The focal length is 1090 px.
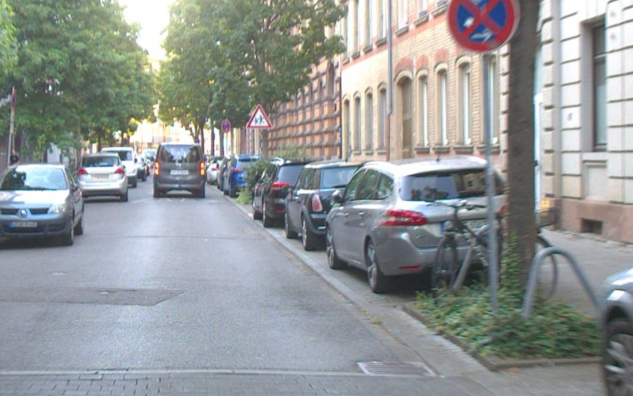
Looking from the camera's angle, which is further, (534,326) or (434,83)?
(434,83)

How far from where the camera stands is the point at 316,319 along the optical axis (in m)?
10.9

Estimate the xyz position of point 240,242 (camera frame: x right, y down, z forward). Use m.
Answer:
(-1.38, 0.77, 19.77)

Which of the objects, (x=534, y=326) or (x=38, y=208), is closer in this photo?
(x=534, y=326)

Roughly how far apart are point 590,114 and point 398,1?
15.1 meters

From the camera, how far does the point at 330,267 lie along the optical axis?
1546 centimetres

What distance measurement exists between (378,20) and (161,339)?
27873mm

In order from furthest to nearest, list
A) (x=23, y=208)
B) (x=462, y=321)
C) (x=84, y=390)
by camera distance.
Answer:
(x=23, y=208) > (x=462, y=321) > (x=84, y=390)

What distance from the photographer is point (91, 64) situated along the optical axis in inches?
1412

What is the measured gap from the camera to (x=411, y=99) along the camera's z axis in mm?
31287

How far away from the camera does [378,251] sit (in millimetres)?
12909

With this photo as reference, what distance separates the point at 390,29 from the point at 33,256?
19275mm

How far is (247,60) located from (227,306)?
22867 mm

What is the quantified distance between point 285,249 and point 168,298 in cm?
635

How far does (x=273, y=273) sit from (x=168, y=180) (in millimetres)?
23264

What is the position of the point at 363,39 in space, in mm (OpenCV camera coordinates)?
(1665, -5382, 38881)

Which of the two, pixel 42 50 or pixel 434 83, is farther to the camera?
pixel 42 50

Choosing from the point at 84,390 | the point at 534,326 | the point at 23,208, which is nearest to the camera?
the point at 84,390

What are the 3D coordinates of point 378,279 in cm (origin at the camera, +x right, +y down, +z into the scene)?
(71, 90, 1290)

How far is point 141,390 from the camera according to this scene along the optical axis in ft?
24.7

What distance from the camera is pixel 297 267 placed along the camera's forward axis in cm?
1584

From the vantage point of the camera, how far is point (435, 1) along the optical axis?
28.6 m

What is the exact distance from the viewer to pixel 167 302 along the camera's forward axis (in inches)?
472
